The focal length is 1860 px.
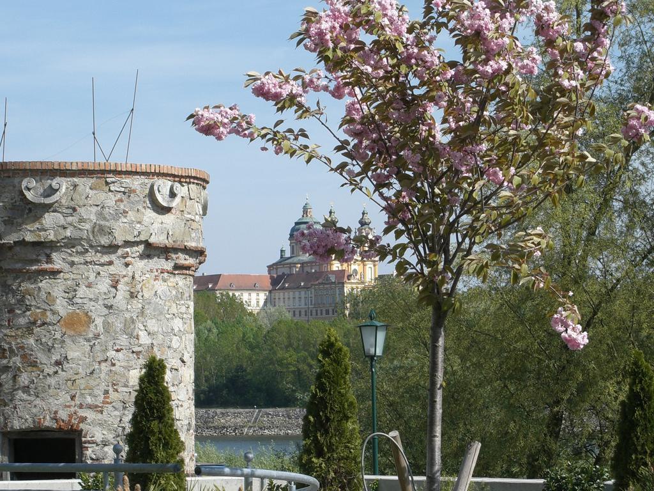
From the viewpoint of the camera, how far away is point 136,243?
19.4 metres

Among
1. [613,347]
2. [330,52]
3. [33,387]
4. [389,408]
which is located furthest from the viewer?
[389,408]

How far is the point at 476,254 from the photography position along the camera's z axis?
10719 millimetres

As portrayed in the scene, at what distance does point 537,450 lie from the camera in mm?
27094

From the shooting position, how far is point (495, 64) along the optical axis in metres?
9.98

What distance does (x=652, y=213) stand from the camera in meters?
27.4

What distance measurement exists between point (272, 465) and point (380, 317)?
13.6 metres

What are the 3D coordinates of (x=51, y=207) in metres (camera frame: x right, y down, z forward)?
(-2.81, -0.39, 19.02)

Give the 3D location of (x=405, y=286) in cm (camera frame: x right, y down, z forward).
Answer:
(181, 93, 4269)

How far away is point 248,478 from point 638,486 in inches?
231

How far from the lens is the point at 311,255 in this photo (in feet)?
36.9

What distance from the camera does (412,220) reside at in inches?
430

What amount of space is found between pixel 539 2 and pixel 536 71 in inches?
16.6

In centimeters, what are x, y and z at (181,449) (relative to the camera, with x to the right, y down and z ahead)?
(-147, 205, 1877)

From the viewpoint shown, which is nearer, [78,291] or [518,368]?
[78,291]

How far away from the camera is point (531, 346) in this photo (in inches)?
1061

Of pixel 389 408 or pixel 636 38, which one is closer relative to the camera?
pixel 636 38

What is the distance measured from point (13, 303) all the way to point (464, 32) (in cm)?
998

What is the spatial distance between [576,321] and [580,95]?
1.35 metres

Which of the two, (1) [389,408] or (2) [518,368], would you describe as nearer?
(2) [518,368]

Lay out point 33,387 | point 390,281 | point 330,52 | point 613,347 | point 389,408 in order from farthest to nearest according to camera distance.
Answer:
point 390,281 > point 389,408 > point 613,347 > point 33,387 > point 330,52

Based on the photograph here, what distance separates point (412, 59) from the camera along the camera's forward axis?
34.4 feet

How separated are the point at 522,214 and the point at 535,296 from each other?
16229 mm
